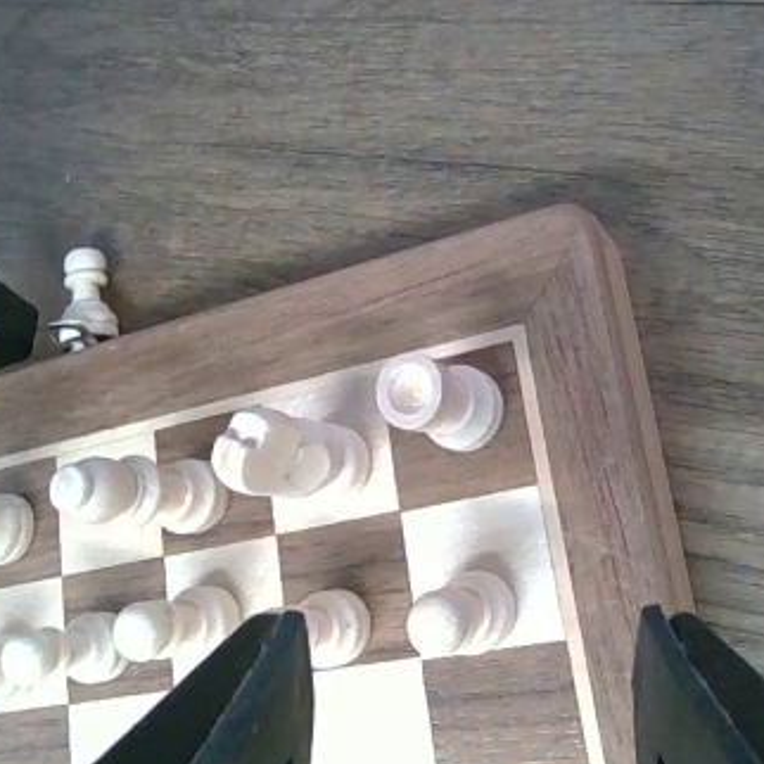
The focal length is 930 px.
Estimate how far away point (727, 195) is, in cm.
20.7
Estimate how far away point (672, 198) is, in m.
0.212
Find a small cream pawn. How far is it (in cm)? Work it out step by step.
Location: (468, 618)
Edges: (415, 649), (512, 588)
Apparent size = sqrt((512 - 415)**2 + (649 - 588)**2) = 115 px
Real size ~ 2.3 cm
Depth = focal length * real size / apparent size = 930 * 2.3 / 115 = 18.6 cm
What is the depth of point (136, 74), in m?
0.280
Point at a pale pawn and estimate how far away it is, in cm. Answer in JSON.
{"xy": [266, 454], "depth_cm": 17.6}
